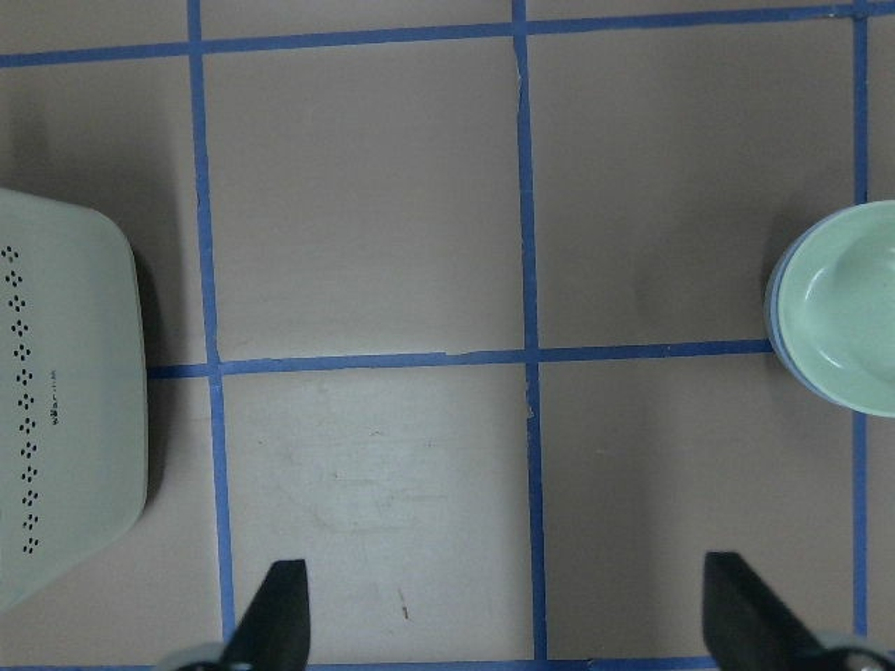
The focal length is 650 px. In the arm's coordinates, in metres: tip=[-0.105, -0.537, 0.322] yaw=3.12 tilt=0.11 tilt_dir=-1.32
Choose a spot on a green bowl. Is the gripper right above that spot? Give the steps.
Green bowl: at (839, 308)
Spot straight below the gripper: (485, 411)
Offset right in the image ≈ 0.254 m
Offset up in the image ≈ 0.071 m
Image right, in the arm's axes = (cos(yaw), sin(yaw)) = (cos(3.12), sin(3.12)) = (-1.000, 0.022)
Image up, in the arm's axes = (-sin(yaw), cos(yaw)) = (-0.022, -1.000)
Move = offset right × image right + offset up × image up = 0.254 × (-1.000, 0.022) + 0.071 × (-0.022, -1.000) = (-0.256, -0.065) m
New position = tip + move = (-0.105, -0.537) + (-0.256, -0.065) = (-0.361, -0.602) m
Length of the move = √((-0.256)² + (-0.065)²) = 0.264 m
Lined up (within 0.02 m)? 0.264 ≥ 0.02, so no
